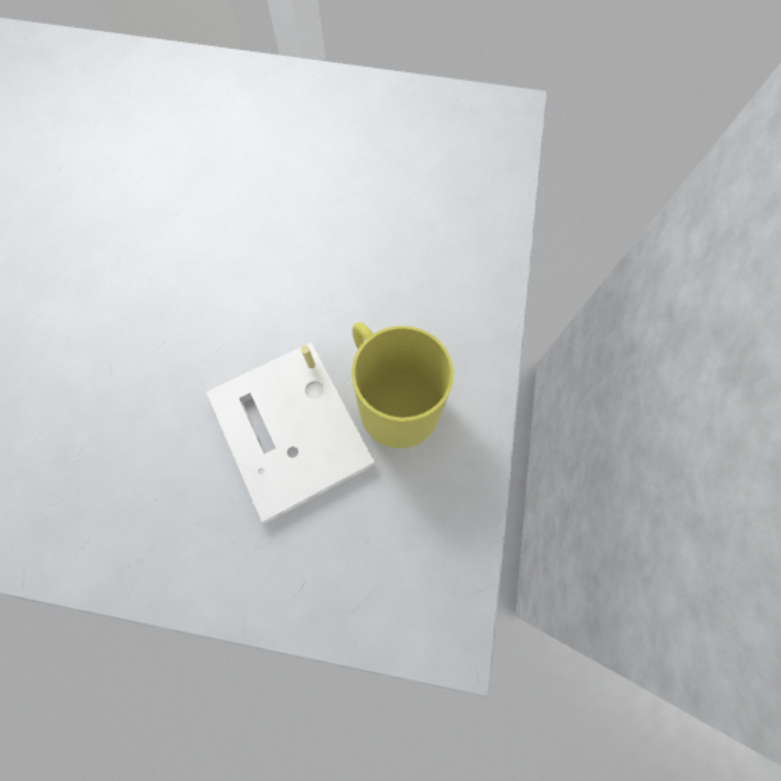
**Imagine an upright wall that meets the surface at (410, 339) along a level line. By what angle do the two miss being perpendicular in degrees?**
90

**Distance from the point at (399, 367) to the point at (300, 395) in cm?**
11.0

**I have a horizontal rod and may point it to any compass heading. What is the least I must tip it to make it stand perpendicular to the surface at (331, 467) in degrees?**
90

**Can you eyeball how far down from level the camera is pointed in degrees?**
71

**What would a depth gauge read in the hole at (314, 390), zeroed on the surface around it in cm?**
0.6

